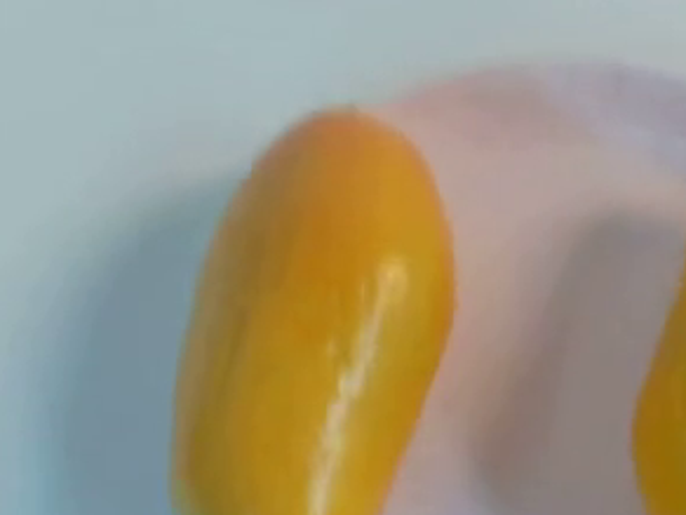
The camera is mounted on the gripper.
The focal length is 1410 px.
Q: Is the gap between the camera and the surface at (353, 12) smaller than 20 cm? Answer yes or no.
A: No
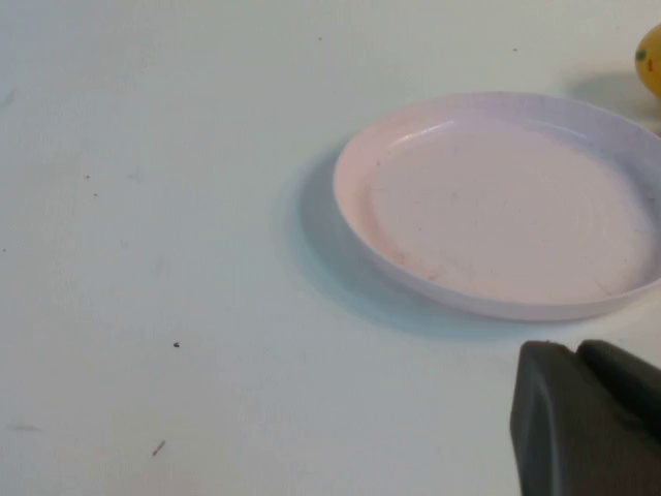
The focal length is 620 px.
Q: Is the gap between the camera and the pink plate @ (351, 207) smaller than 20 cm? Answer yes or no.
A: No
